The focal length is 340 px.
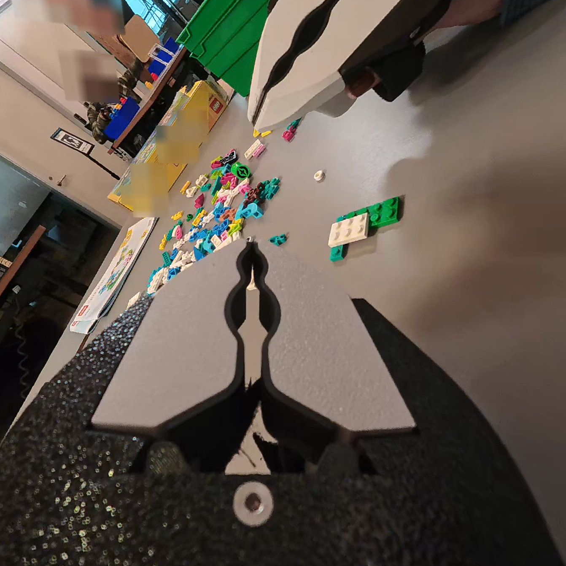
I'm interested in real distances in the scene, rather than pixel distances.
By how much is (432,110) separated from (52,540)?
255 mm

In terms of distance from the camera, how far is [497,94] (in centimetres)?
18.9

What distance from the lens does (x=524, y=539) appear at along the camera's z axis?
0.055 metres

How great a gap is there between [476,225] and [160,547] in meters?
0.163

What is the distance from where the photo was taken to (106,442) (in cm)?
5.9

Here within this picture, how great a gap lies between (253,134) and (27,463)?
43.5 cm

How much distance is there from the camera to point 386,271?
17.9 cm

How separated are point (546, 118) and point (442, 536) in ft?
0.601

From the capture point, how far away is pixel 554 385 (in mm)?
115

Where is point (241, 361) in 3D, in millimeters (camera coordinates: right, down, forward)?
(-10, 18, 77)

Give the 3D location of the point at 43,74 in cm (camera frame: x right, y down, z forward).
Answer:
(-285.4, -247.5, 365.3)

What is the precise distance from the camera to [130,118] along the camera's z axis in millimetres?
2365

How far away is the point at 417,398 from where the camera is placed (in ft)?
0.241

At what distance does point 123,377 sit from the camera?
0.231ft

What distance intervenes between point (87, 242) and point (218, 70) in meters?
4.009

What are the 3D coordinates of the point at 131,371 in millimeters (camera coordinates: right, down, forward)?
(-33, 19, 72)

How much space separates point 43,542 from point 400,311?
147 mm

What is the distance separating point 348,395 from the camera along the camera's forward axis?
0.072m
